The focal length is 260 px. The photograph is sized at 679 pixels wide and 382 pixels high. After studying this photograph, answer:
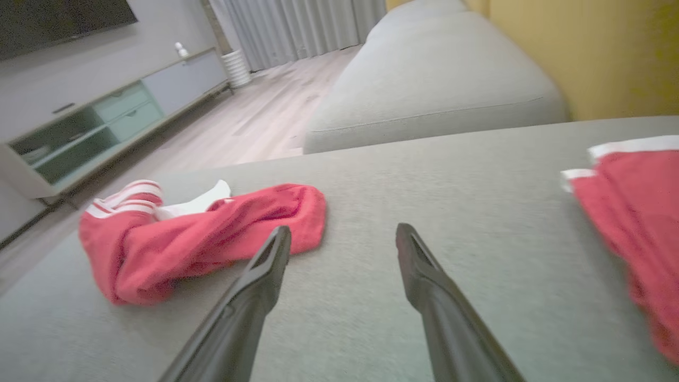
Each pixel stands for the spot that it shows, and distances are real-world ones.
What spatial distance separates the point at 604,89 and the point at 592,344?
0.47 metres

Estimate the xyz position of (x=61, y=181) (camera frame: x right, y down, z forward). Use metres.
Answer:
(-1.737, -0.192, 1.557)

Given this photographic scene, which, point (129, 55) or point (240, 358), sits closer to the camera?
point (240, 358)

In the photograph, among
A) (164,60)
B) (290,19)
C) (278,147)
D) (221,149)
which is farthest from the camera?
(290,19)

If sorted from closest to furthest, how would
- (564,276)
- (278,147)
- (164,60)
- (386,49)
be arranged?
1. (564,276)
2. (386,49)
3. (278,147)
4. (164,60)

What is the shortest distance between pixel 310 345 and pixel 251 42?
4395 millimetres

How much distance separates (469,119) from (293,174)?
0.36m

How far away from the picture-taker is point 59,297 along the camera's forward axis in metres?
0.32

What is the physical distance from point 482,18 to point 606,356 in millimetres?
1303

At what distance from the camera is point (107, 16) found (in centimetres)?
196.8

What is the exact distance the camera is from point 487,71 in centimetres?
55.2

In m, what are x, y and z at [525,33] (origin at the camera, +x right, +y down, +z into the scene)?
(0.519, -0.499, 0.703)

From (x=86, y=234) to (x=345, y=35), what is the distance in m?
3.78

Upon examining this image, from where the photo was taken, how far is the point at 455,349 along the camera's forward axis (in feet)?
0.20

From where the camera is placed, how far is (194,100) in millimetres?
2433

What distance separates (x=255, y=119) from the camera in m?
2.00

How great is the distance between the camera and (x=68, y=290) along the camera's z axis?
1.064 feet

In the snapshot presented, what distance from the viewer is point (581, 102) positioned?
1.494 feet

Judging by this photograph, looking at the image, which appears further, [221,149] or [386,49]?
[221,149]

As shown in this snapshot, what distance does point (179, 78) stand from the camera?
2279 millimetres

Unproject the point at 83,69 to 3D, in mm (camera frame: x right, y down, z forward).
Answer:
(-1961, -1094, 1896)

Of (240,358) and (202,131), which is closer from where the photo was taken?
(240,358)

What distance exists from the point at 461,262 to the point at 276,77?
3435 mm
